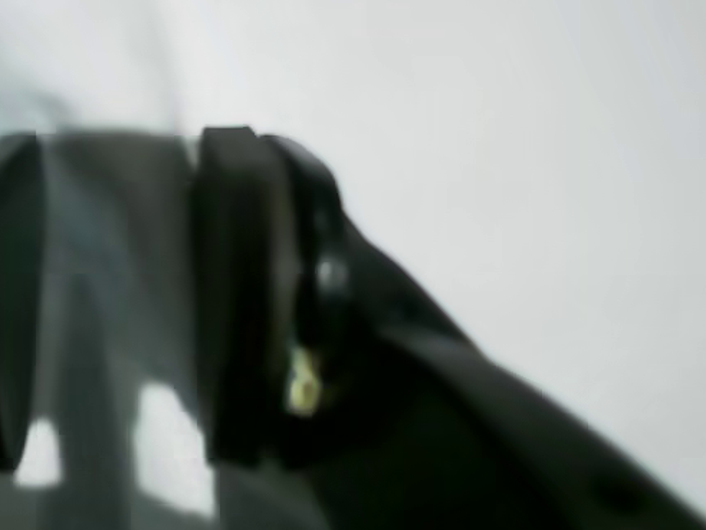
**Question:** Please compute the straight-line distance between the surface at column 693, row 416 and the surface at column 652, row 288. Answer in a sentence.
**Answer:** The surface at column 693, row 416 and the surface at column 652, row 288 are 1.9 centimeters apart.

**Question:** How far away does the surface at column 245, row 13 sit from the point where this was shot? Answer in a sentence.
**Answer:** From where the picture was taken, the surface at column 245, row 13 is about 13.0 centimeters away.

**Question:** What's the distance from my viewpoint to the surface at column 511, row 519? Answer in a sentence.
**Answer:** Measured from the camera, the surface at column 511, row 519 is 6.7 centimeters away.

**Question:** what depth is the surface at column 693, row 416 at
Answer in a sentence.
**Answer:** The camera is separated from the surface at column 693, row 416 by 12.6 centimeters.

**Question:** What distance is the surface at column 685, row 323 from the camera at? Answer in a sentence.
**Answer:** The distance from the camera to the surface at column 685, row 323 is 12.7 centimeters.

